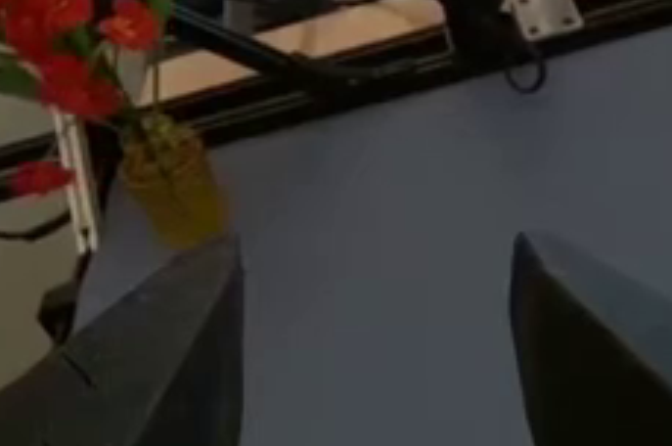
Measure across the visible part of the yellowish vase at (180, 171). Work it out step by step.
True span ≈ 6.8 cm
Edges: (131, 190), (210, 160)
Apparent span = sqrt((210 - 131)^2 + (190 - 160)^2) = 85 px
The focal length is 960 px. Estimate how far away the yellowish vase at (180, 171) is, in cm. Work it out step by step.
Depth = focal length * true span / apparent span = 960 * 6.8 / 85 = 76.8 cm
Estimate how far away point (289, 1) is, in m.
1.766
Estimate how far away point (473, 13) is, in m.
0.810
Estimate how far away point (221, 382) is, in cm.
8.6
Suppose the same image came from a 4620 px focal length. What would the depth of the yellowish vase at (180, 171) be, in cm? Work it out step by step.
Depth = focal length * true span / apparent span = 4620 * 6.8 / 85 = 369.6 cm
